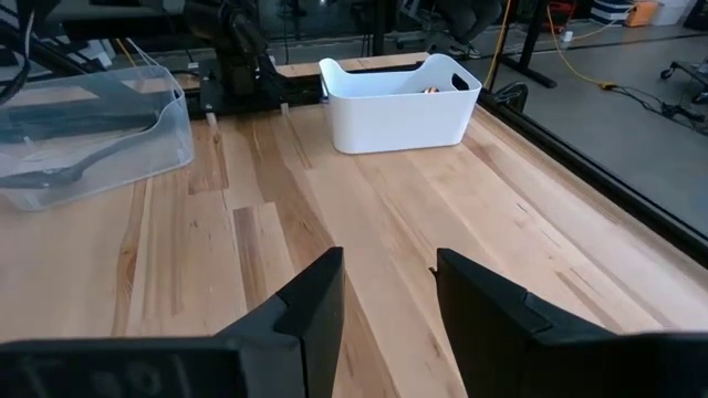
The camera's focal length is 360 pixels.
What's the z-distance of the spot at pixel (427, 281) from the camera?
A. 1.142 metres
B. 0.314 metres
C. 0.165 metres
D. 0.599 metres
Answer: B
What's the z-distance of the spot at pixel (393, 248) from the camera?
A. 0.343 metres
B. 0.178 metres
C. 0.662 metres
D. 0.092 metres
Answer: A
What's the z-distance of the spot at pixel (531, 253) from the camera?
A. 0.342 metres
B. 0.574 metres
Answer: A
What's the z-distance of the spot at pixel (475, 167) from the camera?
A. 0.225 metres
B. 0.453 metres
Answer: B
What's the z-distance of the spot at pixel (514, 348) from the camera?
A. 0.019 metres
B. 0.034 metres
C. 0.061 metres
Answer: C
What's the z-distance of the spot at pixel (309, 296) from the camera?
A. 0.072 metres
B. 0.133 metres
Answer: A
